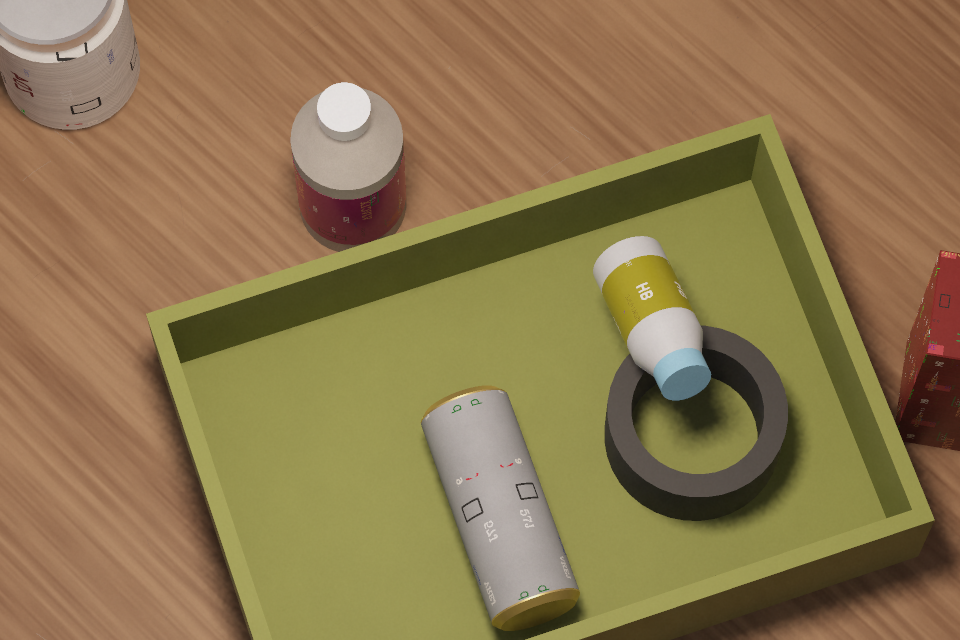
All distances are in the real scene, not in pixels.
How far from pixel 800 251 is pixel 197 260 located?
35.9 cm

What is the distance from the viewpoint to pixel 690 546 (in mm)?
1954

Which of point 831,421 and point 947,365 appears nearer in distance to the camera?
point 947,365

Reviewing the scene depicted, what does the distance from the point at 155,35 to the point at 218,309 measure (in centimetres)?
22.1

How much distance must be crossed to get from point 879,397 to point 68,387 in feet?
1.558

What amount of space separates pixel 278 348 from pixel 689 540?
0.267 meters

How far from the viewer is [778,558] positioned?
6.157ft

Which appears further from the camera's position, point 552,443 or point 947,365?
point 552,443

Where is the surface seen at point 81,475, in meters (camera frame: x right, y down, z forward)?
(-0.232, 0.091, 1.971)

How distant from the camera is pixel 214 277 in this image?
2012 millimetres

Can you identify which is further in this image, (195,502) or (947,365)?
(195,502)

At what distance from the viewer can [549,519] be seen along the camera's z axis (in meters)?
1.918

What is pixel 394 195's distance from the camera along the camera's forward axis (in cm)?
196.6

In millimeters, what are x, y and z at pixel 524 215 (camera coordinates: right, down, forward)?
(26, -61, 1956)

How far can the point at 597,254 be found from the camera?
2014 millimetres

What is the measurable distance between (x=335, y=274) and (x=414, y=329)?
0.079m

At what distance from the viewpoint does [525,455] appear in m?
1.930

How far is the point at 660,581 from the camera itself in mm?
1947

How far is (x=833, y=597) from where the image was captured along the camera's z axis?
194.7 cm

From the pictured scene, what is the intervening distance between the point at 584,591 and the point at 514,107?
0.306 metres

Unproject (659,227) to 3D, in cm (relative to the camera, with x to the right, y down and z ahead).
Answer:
(10.7, -5.5, 202.0)
